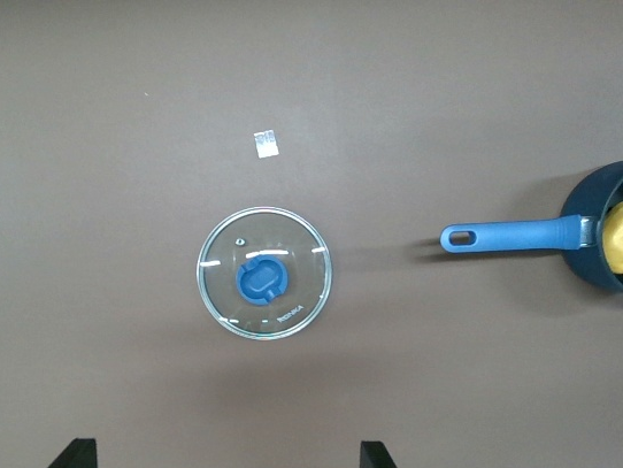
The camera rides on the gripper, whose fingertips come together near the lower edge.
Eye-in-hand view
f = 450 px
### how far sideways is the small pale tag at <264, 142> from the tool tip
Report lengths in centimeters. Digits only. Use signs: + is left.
-1.7

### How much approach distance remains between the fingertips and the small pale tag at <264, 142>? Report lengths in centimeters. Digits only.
40.3

